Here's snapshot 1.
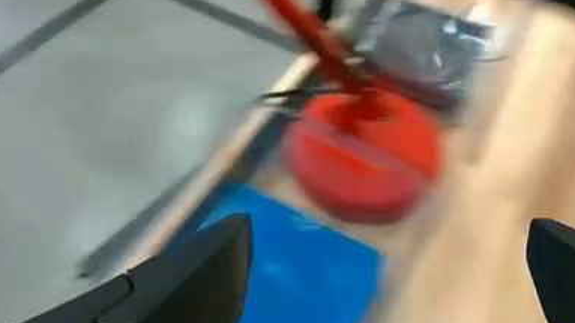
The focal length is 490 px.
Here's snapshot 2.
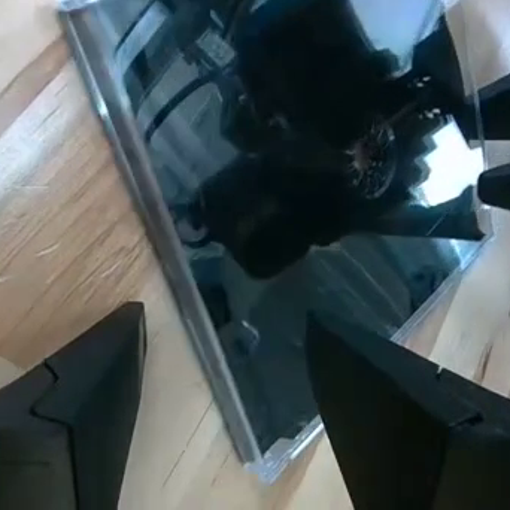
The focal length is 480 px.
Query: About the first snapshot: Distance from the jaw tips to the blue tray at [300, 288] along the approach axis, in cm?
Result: 22.3 cm
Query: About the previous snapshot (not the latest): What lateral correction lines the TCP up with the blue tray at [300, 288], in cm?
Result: left: 5.4 cm
